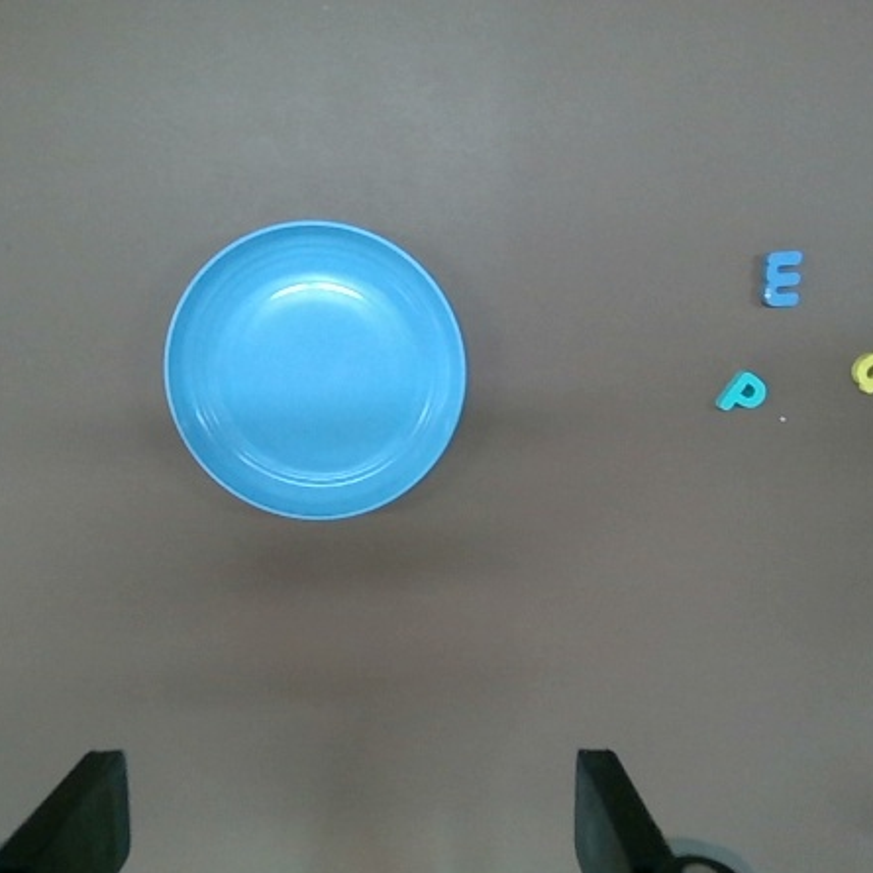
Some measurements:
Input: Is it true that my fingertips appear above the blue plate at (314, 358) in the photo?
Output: No
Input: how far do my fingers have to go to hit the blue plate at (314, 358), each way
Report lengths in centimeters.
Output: Left: 5.0 cm, then up: 11.3 cm, then forward: 36.4 cm
